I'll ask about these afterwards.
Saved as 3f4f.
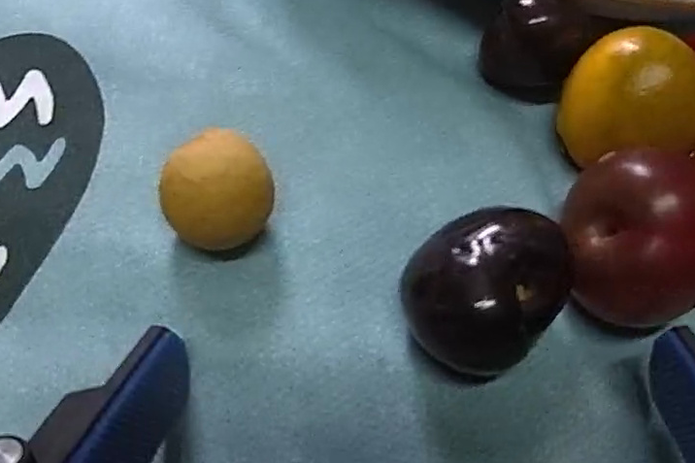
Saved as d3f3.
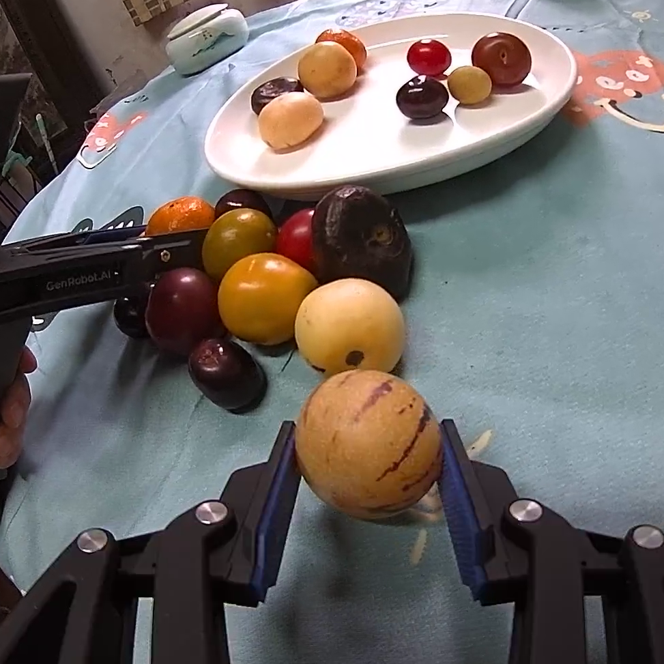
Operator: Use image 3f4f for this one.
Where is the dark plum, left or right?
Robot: Right
